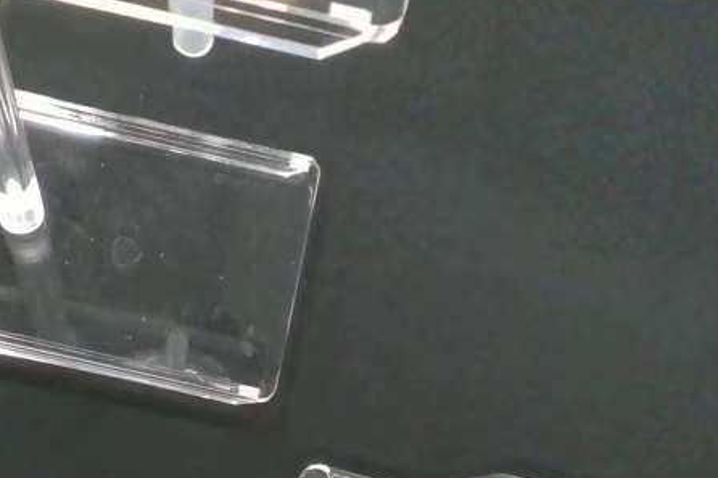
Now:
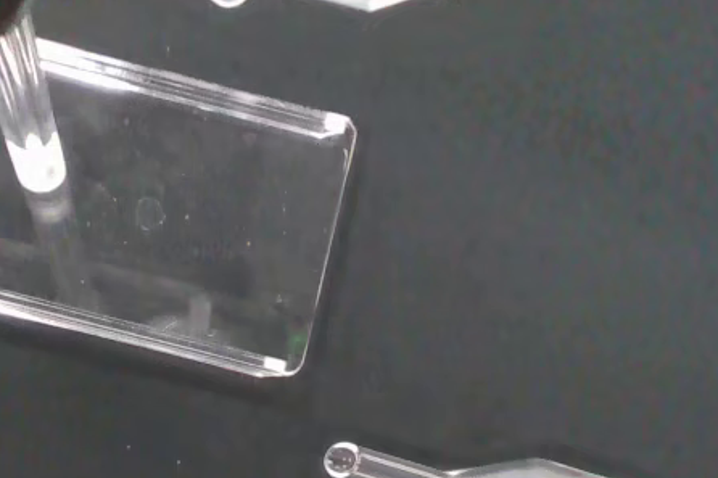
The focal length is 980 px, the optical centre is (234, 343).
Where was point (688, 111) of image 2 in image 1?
[631, 143]
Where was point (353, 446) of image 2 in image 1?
[325, 467]
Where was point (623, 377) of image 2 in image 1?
[580, 394]
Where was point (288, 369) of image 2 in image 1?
[262, 396]
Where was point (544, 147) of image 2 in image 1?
[498, 180]
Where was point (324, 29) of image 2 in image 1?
[286, 75]
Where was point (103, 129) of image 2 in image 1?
[80, 173]
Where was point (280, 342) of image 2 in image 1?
[254, 370]
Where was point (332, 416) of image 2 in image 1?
[305, 438]
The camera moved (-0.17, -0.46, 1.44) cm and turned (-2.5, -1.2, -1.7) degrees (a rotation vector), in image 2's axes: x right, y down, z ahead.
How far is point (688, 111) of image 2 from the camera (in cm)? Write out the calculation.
Same point in image 1: (631, 143)
Lens distortion: small
Corrected for the turn = (631, 143) rotated by (2.5, 1.2, 1.7) degrees = (666, 108)
Shift in x = 666 - 688 = -22 px
Pixels from centre = 666 - 234 = 432 px
Depth = (focal length * move right - pixels from centre * move ahead) / shift = (980 * (-0.17) - 432 * 1.44) / (-22) = (-166.6 - 622.08) / (-22) = -788.68 / (-22) = 35.8 cm
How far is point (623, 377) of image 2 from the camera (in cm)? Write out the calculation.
Same point in image 1: (580, 394)
Lens distortion: small
Corrected for the turn = (580, 394) rotated by (2.5, 1.2, 1.7) degrees = (602, 362)
Shift in x = 602 - 623 = -21 px
Pixels from centre = 602 - 234 = 368 px
Depth = (focal length * move right - pixels from centre * move ahead) / shift = (980 * (-0.17) - 368 * 1.44) / (-21) = (-166.6 - 529.92) / (-21) = -696.52 / (-21) = 33.2 cm
